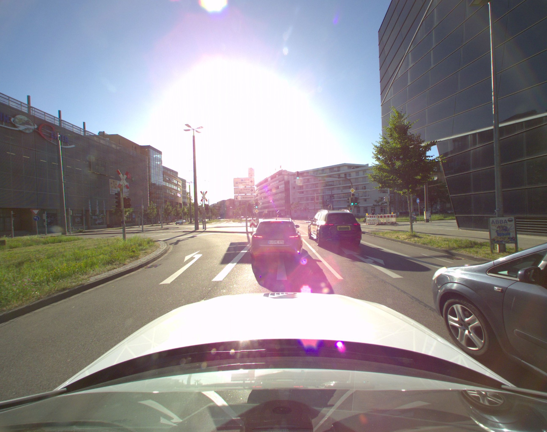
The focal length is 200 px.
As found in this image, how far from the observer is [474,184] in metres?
12.5

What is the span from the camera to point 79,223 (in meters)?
47.0

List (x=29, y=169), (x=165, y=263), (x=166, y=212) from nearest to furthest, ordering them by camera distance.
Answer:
(x=165, y=263) → (x=29, y=169) → (x=166, y=212)

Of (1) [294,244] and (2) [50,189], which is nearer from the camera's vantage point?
(1) [294,244]

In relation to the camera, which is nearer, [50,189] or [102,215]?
[50,189]

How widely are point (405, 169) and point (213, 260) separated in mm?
10446

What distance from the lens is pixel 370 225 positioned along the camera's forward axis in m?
22.5

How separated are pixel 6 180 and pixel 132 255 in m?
48.1

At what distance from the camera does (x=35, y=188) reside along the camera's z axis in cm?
3824

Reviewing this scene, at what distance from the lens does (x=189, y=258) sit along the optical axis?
312 inches

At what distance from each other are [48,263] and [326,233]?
34.7 feet

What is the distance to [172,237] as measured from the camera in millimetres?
17569

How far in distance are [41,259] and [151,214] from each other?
189 ft

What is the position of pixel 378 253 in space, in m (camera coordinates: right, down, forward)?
(3.93, 1.50, 7.99)

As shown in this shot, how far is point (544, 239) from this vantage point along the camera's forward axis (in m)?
1.72

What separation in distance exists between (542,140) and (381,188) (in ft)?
21.9

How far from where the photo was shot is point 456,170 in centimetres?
1365

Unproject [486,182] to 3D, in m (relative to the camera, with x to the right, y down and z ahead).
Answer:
(11.95, -1.84, 11.71)

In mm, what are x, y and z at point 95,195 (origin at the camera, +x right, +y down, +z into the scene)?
(-45013, -4688, 50780)

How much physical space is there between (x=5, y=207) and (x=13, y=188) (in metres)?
3.26

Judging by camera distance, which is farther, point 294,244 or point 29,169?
point 29,169

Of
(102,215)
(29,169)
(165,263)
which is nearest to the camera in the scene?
(165,263)

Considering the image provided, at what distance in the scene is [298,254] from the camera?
676 cm
